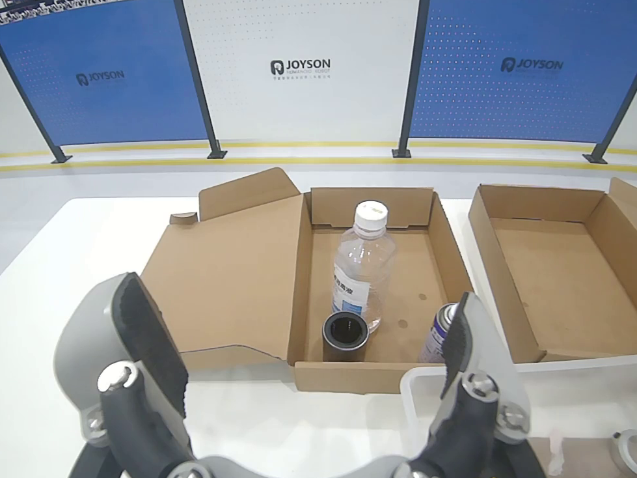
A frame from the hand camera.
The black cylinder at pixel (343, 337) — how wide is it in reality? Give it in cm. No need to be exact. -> ~5 cm
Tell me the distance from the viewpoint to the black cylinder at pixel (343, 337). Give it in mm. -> ~353 mm
